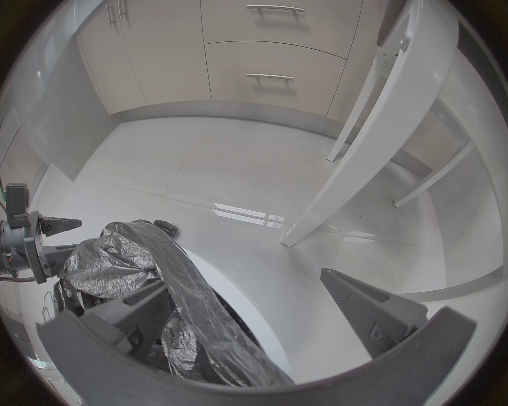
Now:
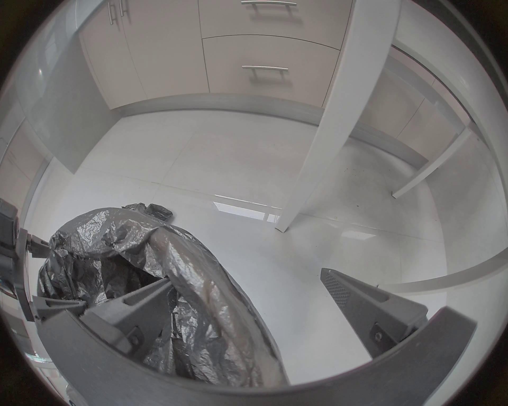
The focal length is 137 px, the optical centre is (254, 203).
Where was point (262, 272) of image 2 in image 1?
[269, 284]
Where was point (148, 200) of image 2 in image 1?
[153, 212]
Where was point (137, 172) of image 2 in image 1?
[140, 183]
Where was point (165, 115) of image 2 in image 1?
[166, 122]
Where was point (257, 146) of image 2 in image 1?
[261, 156]
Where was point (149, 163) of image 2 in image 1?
[151, 173]
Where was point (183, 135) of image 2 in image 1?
[186, 144]
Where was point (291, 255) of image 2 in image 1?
[296, 267]
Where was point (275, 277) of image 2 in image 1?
[281, 288]
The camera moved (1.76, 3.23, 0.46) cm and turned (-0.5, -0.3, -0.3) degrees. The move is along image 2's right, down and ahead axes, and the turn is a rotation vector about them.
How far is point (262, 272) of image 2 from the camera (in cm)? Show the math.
In image 1: (269, 284)
Lens distortion: too large to triangulate
Estimated depth ≈ 28.4 cm
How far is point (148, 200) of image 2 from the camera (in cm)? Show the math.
In image 1: (153, 212)
Lens distortion: too large to triangulate
Estimated depth ≈ 35.6 cm
